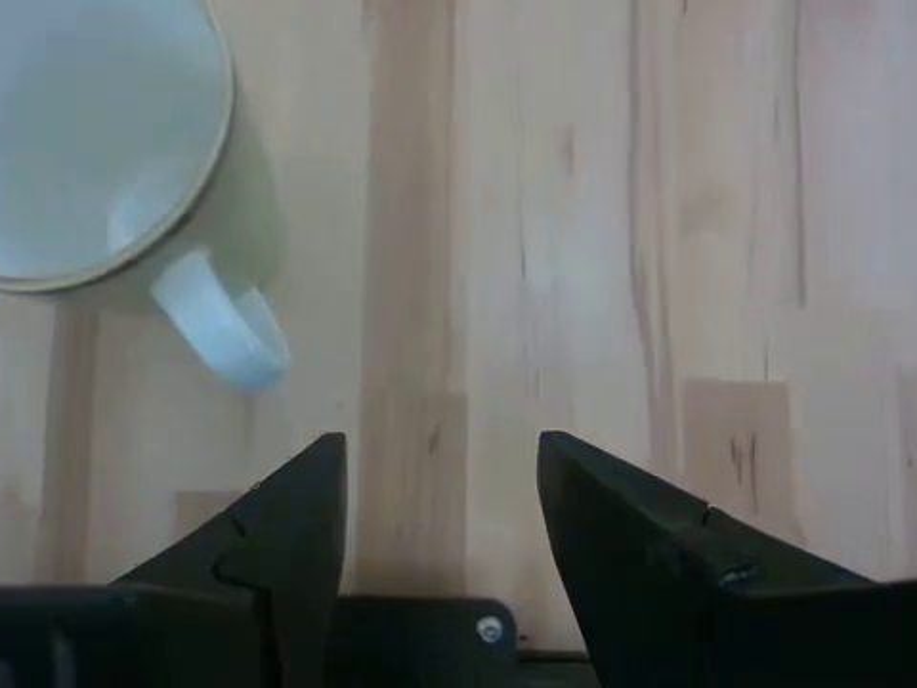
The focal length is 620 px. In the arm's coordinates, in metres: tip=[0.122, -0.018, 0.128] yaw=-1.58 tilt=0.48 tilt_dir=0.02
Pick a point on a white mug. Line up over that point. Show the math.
White mug: at (41, 107)
Spot straight below the gripper: (416, 436)
Error right in the picture: about -0.116 m
Error up in the picture: about 0.100 m
Picture right, in the arm's axes = (cos(yaw), sin(yaw)) = (cos(-1.58), sin(-1.58)) = (-0.009, -1.000)
Picture up, in the arm's axes = (-sin(yaw), cos(yaw)) = (1.000, -0.009)
Move = error right * picture right + error up * picture up = -0.116 * (-0.009, -1.000) + 0.100 * (1.000, -0.009) = (0.101, 0.115) m
Goal = tip + move = (0.122, -0.018) + (0.101, 0.115) = (0.223, 0.097) m
Length of the move = sqrt(0.101^2 + 0.115^2) = 0.153 m
Lined up before the move (within 0.02 m)? 0.153 >= 0.02, so no
